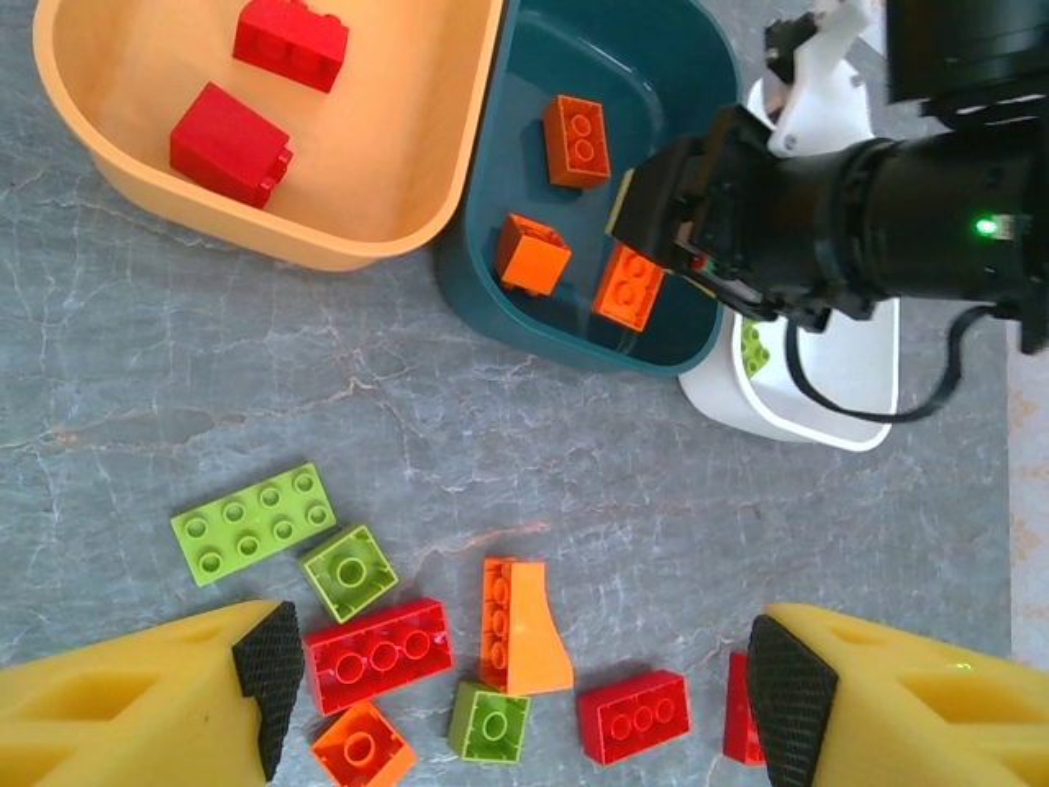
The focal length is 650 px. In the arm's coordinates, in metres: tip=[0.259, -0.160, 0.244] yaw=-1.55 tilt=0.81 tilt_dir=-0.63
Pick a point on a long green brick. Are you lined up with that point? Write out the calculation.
Long green brick: pixel (253, 520)
Spot straight below the gripper: (257, 545)
Gap right in the image ≈ -0.002 m
Gap up in the image ≈ 0.011 m
Image right, in the arm's axes = (cos(yaw), sin(yaw)) = (cos(-1.55), sin(-1.55)) = (0.021, -1.000)
Image up, in the arm's axes = (-sin(yaw), cos(yaw)) = (1.000, 0.021)
Move = gap right × image right + gap up × image up = -0.002 × (0.021, -1.000) + 0.011 × (1.000, 0.021) = (0.011, 0.002) m
New position = tip + move = (0.259, -0.160) + (0.011, 0.002) = (0.270, -0.158) m
Distance to move = √(0.011² + 0.002²) = 0.011 m
Lined up (within 0.02 m)? 0.011 < 0.02, so yes
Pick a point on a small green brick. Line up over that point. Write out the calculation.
Small green brick: pixel (490, 720)
Spot straight below the gripper: (257, 545)
Gap right in the image ≈ 0.114 m
Gap up in the image ≈ -0.090 m
Image right, in the arm's axes = (cos(yaw), sin(yaw)) = (cos(-1.55), sin(-1.55)) = (0.021, -1.000)
Image up, in the arm's axes = (-sin(yaw), cos(yaw)) = (1.000, 0.021)
Move = gap right × image right + gap up × image up = 0.114 × (0.021, -1.000) + (-0.090) × (1.000, 0.021) = (-0.088, -0.116) m
New position = tip + move = (0.259, -0.160) + (-0.088, -0.116) = (0.171, -0.276) m
Distance to move = √((-0.088)² + (-0.116)²) = 0.146 m
Lined up to begin with (within 0.02 m)? 0.146 ≥ 0.02, so no
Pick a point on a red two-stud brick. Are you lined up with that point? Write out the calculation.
Red two-stud brick: pixel (631, 717)
Spot straight below the gripper: (257, 545)
Gap right in the image ≈ 0.197 m
Gap up in the image ≈ -0.101 m
Image right, in the arm's axes = (cos(yaw), sin(yaw)) = (cos(-1.55), sin(-1.55)) = (0.021, -1.000)
Image up, in the arm's axes = (-sin(yaw), cos(yaw)) = (1.000, 0.021)
Move = gap right × image right + gap up × image up = 0.197 × (0.021, -1.000) + (-0.101) × (1.000, 0.021) = (-0.097, -0.199) m
New position = tip + move = (0.259, -0.160) + (-0.097, -0.199) = (0.162, -0.359) m
Distance to move = √((-0.097)² + (-0.199)²) = 0.221 m
Lined up (within 0.02 m)? 0.221 ≥ 0.02, so no
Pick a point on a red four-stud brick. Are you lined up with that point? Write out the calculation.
Red four-stud brick: pixel (379, 653)
Spot straight below the gripper: (257, 545)
Gap right in the image ≈ 0.055 m
Gap up in the image ≈ -0.050 m
Image right, in the arm's axes = (cos(yaw), sin(yaw)) = (cos(-1.55), sin(-1.55)) = (0.021, -1.000)
Image up, in the arm's axes = (-sin(yaw), cos(yaw)) = (1.000, 0.021)
Move = gap right × image right + gap up × image up = 0.055 × (0.021, -1.000) + (-0.050) × (1.000, 0.021) = (-0.049, -0.056) m
New position = tip + move = (0.259, -0.160) + (-0.049, -0.056) = (0.210, -0.216) m
Distance to move = √((-0.049)² + (-0.056)²) = 0.074 m
Lined up (within 0.02 m)? 0.074 ≥ 0.02, so no
